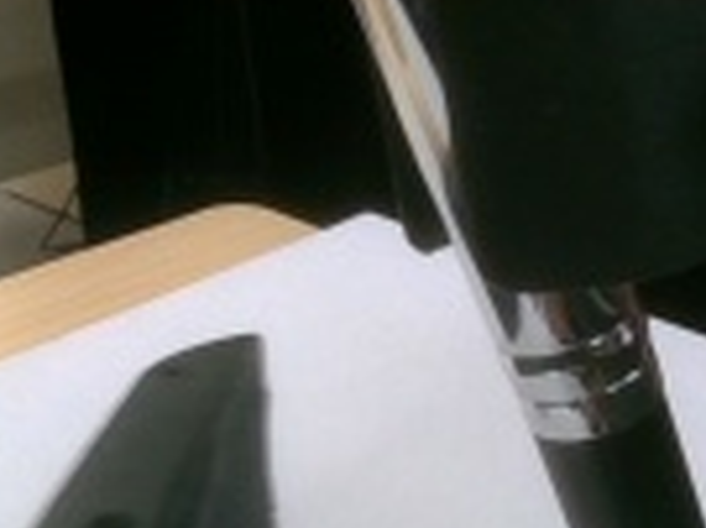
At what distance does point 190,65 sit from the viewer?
4.719ft

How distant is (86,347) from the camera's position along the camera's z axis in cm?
47.2

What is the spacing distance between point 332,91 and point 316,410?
39.14 inches

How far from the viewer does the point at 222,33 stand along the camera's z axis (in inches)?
57.26

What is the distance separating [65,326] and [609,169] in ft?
1.598

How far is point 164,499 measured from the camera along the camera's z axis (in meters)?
0.090

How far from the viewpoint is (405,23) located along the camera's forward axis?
6.8cm

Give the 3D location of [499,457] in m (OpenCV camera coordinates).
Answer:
(0.053, 0.070, 0.405)

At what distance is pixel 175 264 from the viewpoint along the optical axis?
59.1 cm

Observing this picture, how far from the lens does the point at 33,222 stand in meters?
2.085

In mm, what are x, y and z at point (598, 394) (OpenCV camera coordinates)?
(16, 9, 72)

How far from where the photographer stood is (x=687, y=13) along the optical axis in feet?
0.200

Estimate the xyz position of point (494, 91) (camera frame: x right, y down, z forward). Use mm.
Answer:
(8, -9, 62)

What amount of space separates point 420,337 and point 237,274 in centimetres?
10.0

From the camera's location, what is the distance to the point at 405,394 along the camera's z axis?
442mm

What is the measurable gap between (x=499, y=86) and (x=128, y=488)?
0.048 meters
